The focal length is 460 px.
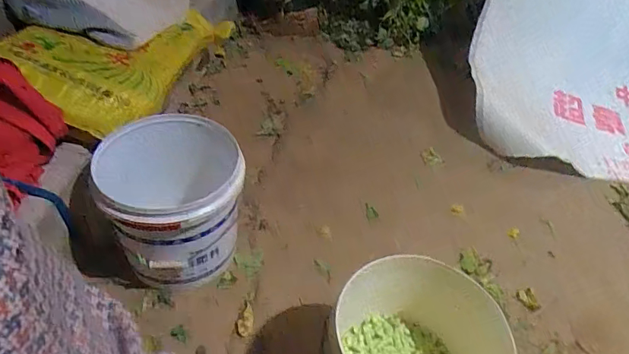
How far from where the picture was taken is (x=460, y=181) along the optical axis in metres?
1.19

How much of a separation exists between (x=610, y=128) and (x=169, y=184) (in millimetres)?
1290

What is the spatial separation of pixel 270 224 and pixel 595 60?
1.21 metres

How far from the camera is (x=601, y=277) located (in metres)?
0.99

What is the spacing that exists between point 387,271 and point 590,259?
60.6 centimetres

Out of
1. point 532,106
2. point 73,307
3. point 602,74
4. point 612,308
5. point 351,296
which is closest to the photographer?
point 73,307

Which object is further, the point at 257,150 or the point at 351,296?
the point at 257,150

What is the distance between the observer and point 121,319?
1.188 feet

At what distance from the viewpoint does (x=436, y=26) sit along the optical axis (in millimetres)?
1785

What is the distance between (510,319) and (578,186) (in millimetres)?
502

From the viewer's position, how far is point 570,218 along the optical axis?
1.13 meters

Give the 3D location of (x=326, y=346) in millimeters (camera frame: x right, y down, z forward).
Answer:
(17, 244, 657)

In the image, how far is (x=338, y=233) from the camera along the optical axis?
105.1 cm

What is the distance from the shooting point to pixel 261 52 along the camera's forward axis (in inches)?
57.91

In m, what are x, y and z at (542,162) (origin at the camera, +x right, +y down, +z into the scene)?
(0.618, -0.038, 1.238)

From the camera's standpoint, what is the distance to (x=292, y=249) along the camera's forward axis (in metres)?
0.99

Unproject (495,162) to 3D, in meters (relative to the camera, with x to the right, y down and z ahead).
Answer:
(0.496, -0.041, 1.248)

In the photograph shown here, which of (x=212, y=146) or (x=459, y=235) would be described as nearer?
(x=212, y=146)

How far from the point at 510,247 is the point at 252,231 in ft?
1.93

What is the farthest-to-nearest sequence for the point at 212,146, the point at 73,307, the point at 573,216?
the point at 573,216
the point at 212,146
the point at 73,307

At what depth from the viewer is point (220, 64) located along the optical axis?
1.35 m

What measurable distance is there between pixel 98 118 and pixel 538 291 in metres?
0.95

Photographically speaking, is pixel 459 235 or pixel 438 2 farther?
pixel 438 2
